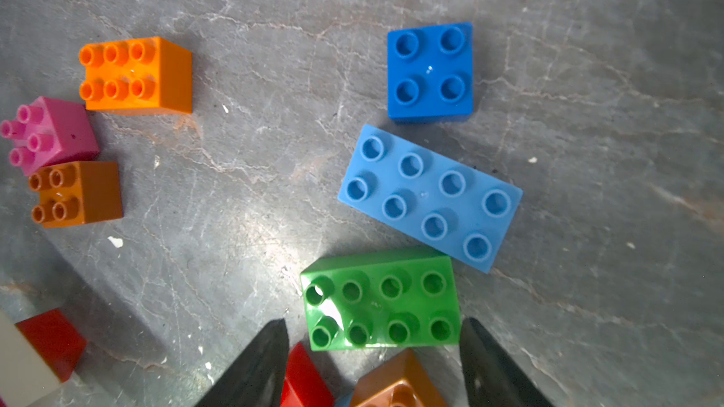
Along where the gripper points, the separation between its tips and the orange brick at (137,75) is 0.080 m.
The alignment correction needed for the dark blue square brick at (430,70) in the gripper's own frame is 0.021 m to the right and 0.073 m up.
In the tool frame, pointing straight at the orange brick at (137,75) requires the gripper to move up.
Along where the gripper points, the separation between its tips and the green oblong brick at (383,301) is 0.016 m.
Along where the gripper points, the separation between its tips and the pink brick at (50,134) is 0.082 m.
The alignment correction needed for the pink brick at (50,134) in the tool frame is 0.177 m to the left and 0.037 m up.
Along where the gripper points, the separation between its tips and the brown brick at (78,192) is 0.065 m.
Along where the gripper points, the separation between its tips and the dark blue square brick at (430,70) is 0.049 m.
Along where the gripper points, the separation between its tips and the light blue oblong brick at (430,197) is 0.028 m.
